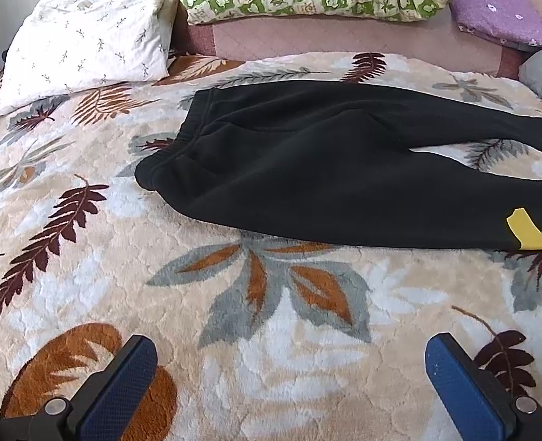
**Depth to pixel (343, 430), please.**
14.3 cm

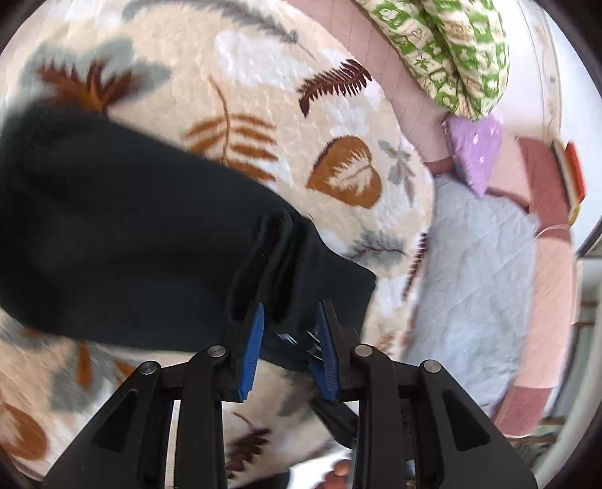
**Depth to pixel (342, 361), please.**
7.4 cm

